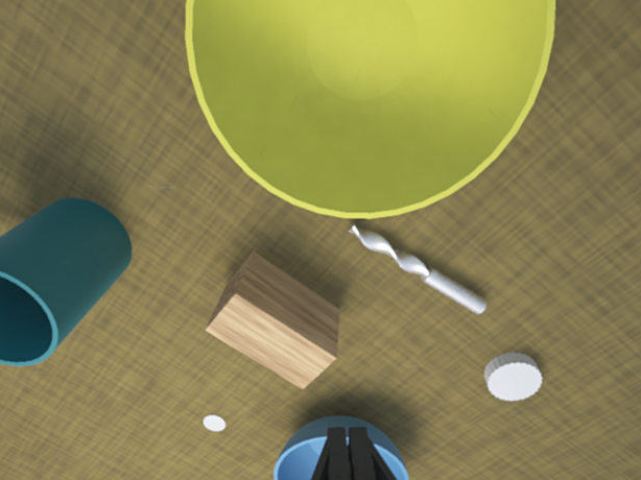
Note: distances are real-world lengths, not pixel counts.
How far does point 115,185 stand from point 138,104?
0.203 feet

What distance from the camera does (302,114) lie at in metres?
0.261

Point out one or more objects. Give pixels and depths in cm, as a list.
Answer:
- block (277,321): 28.4 cm
- mug (51,269): 25.3 cm
- cap (513,376): 34.7 cm
- bowl (366,87): 26.1 cm
- coin (214,422): 41.3 cm

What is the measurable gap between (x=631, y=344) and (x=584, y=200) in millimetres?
134

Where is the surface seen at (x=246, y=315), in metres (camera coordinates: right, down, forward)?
(-0.048, 0.049, 0.283)

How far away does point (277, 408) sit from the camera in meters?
0.401

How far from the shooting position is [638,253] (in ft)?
0.992

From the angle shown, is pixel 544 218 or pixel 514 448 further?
pixel 514 448

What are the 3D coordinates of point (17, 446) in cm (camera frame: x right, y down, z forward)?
(-31.7, 21.5, 45.6)

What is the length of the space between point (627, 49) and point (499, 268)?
0.494 ft

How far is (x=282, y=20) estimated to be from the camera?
242 millimetres

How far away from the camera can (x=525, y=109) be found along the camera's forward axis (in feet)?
0.648

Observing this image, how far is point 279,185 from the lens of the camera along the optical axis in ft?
0.750

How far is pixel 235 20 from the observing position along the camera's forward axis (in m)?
0.222

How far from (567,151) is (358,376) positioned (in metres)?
0.232

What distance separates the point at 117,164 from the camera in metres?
0.300

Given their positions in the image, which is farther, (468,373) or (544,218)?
(468,373)
